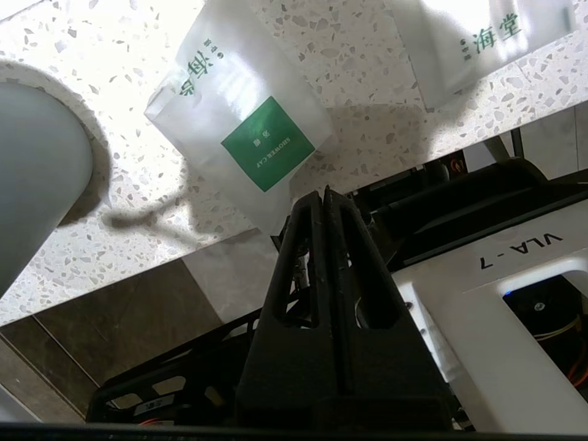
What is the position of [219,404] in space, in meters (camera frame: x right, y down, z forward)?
(-0.070, 0.173, 0.371)

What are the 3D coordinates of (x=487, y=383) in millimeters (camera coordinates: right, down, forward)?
(110, 93, 227)

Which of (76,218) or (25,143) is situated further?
(76,218)

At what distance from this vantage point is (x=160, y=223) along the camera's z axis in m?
0.206

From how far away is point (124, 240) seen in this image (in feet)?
0.688

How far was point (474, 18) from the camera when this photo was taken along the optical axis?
163mm

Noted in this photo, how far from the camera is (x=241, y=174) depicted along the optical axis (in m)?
0.170

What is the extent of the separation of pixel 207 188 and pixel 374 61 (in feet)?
0.320

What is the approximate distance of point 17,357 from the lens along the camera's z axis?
576mm

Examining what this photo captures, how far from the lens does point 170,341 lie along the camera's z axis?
1014 mm

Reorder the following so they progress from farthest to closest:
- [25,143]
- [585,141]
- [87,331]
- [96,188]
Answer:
[585,141] → [87,331] → [96,188] → [25,143]

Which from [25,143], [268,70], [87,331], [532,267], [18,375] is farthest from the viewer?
[87,331]

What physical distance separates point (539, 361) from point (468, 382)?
0.041m

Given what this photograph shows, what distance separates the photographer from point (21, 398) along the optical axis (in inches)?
24.12

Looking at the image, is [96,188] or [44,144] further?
[96,188]

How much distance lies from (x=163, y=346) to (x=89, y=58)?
0.920 meters

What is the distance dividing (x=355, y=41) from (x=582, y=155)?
135.5 centimetres

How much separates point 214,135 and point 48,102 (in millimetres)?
71

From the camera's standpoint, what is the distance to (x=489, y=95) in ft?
0.604

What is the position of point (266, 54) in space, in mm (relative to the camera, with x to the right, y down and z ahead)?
(-11, -65, 158)

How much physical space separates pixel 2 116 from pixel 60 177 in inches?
1.10

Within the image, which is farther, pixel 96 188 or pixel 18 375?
pixel 18 375

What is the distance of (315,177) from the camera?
0.652ft
